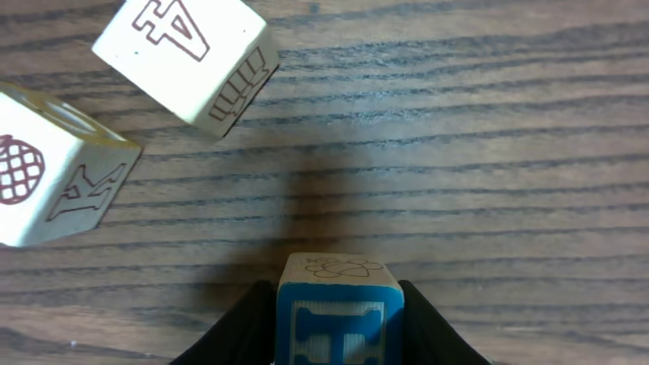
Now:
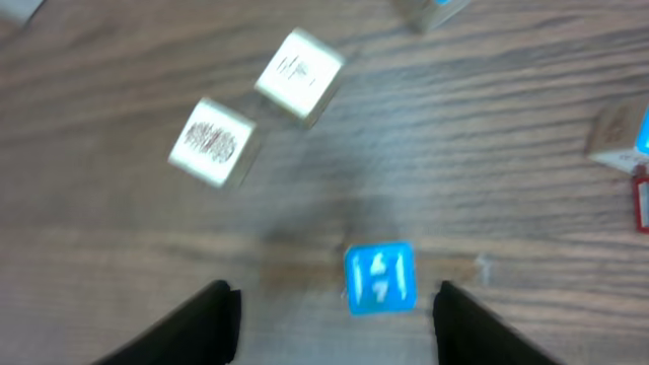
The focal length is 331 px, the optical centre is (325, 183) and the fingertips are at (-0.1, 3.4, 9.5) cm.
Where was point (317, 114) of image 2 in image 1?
[235, 108]
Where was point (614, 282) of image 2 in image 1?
out of view
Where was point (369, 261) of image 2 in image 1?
out of view
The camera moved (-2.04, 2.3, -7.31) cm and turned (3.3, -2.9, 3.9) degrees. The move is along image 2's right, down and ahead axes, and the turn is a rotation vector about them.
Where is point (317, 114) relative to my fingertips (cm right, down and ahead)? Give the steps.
Same point in image 1: (235, 108)
Lens distortion: small
Without the rotation = (235, 108) rotated by (-3.3, 2.9, -3.9) degrees = (249, 134)
Disparity in x = 249 - 317 = -68 px
Pixels from centre = 249 - 325 = -76 px
Depth = (focal length * move right - pixels from centre * move ahead) / disparity = (331 * (-2.04) - (-76) * (-7.31)) / (-68) = (-675.24 - 555.56) / (-68) = -1230.8 / (-68) = 18.1 cm
Right of the camera = (x - centre x) * depth / focal length = (317 - 325) * 18.1 / 331 = -0.4 cm
Down from the camera = (y - centre y) * depth / focal length = (114 - 183) * 18.1 / 331 = -3.8 cm
Offset = (right, down, depth) - fingertips = (-0.4, -3.8, 18.1) - (-0.1, 3.4, 9.5) = (-0.3, -7.2, 8.6) cm
Between the fingers? no
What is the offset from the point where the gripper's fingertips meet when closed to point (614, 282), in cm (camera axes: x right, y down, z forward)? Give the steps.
Same point in image 1: out of view, so can't triangulate
Estimated depth ~ 17.3 cm
Right of the camera ~ 15.3 cm
Down from the camera ~ 5.2 cm
Offset = (right, down, depth) - fingertips = (15.3, 5.2, 17.3) - (-0.1, 3.4, 9.5) = (15.4, 1.8, 7.8) cm
Between the fingers? no
